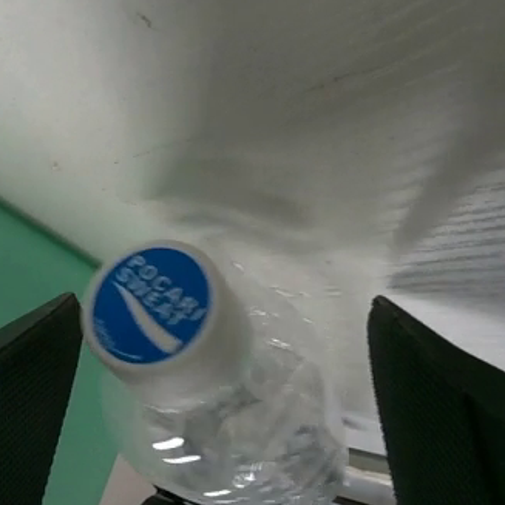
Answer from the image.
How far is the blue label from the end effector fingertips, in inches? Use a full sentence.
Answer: The blue label sits 1.5 inches from the gripper's fingertips.
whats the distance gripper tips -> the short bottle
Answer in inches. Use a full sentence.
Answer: From the end effector fingertips to the short bottle it is 1.6 inches.
